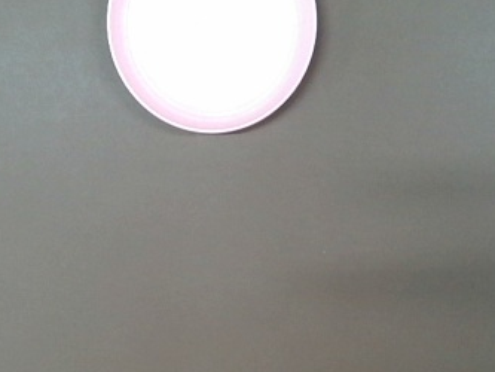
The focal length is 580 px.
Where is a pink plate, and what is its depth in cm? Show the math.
Pixel: (211, 6)
Edges: (107, 21), (315, 21)
Size in the image = 315 - 107 = 208 px
Physical size ≈ 19.6 cm
Distance from the camera = focal length · physical size / size in the image = 580 · 19.6 / 208 = 54.7 cm
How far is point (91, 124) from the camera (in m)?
0.591
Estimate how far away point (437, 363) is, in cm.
63.5
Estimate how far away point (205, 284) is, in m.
0.626
